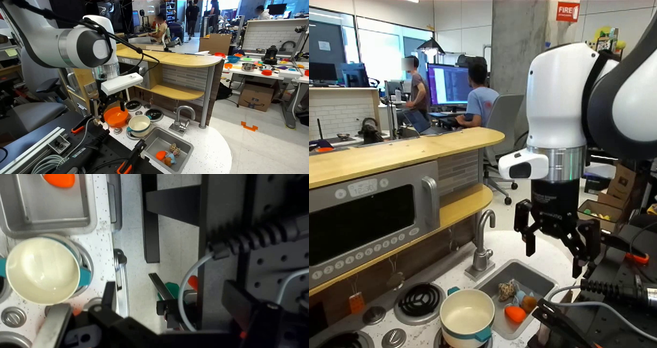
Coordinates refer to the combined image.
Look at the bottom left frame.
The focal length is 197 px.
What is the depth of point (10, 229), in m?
0.390
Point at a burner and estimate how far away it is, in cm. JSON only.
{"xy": [87, 256], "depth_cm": 40.8}
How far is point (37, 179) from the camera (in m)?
0.427
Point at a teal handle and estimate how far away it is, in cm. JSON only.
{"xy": [85, 276], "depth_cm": 38.2}
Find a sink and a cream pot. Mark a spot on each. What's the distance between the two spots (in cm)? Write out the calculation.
Sink: at (51, 207), depth: about 44.7 cm
Cream pot: at (41, 272), depth: about 37.7 cm
Offset in the image plane: about 14.5 cm
Depth offset = 44.7 - 37.7 = 7.0 cm
Total distance = sqrt(offset in the image plane^2 + depth offset^2) = sqrt(14.5^2 + 7.0^2) = 16.1 cm
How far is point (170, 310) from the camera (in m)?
0.257
